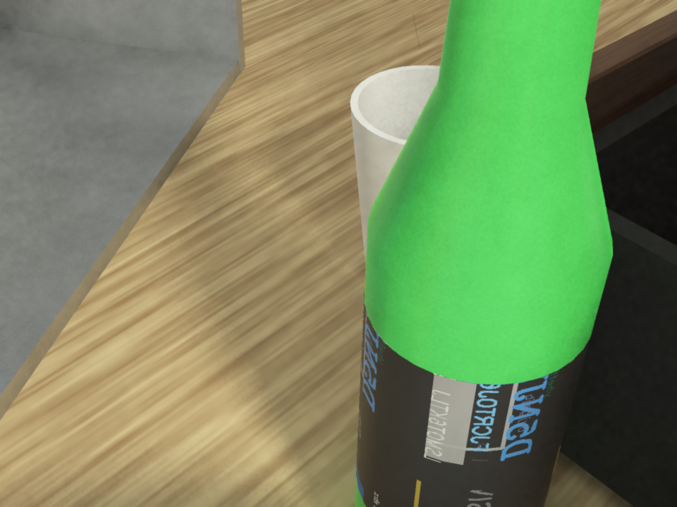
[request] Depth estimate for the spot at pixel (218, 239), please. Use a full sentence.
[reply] Measured from the camera, the spot at pixel (218, 239) is 43.6 centimetres away.
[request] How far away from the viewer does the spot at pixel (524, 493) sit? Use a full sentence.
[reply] Looking through the camera, the spot at pixel (524, 493) is about 24.7 centimetres away.
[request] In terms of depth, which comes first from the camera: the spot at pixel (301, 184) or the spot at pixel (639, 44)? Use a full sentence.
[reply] In this photo, of the spot at pixel (301, 184) and the spot at pixel (639, 44), the one closer to the camera is the spot at pixel (639, 44).
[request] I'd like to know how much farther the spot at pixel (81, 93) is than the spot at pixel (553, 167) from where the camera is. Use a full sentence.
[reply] The additional distance from the camera to the spot at pixel (81, 93), beyond the spot at pixel (553, 167), is 33.6 centimetres.
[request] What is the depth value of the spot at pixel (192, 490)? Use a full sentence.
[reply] Along the camera's viewing axis, the spot at pixel (192, 490) is 32.4 centimetres out.
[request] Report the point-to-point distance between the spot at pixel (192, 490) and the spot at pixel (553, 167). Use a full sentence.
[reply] Measured point to point, the spot at pixel (192, 490) and the spot at pixel (553, 167) are 19.8 centimetres apart.
